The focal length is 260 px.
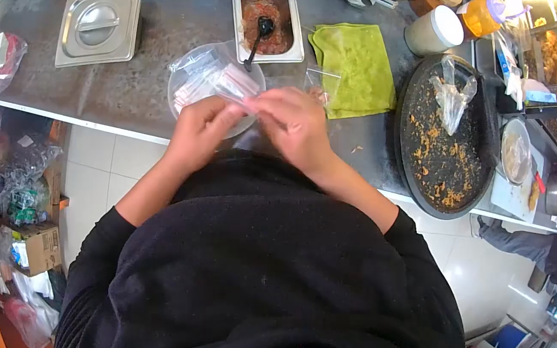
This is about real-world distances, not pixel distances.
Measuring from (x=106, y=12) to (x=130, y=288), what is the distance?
0.469 meters

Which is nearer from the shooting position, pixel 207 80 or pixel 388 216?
pixel 388 216

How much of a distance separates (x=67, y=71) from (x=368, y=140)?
689 mm

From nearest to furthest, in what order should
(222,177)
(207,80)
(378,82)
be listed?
(222,177)
(207,80)
(378,82)

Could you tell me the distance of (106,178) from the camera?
124.3cm

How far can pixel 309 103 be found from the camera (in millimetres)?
320

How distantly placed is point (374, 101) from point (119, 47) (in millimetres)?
508

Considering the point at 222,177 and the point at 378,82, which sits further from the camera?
the point at 378,82

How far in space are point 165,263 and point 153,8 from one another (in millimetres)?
512

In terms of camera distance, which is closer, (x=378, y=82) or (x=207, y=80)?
(x=207, y=80)

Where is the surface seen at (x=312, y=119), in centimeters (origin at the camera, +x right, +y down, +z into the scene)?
(4.2, -6.5, 31.4)

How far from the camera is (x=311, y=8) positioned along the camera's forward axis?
48.9 cm

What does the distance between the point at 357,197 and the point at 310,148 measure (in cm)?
10.0

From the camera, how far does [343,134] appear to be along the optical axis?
53.6cm

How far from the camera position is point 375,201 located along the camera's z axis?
1.216ft

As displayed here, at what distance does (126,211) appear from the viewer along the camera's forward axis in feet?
1.011

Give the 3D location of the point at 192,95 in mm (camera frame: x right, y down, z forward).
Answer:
(-157, -146, 452)

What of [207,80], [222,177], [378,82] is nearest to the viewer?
[222,177]

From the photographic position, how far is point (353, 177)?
0.365m

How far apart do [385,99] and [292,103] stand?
0.309 m

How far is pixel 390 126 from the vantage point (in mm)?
547

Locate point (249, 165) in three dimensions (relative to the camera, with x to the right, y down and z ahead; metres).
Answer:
(-0.040, -0.012, 0.369)

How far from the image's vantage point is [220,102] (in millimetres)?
326
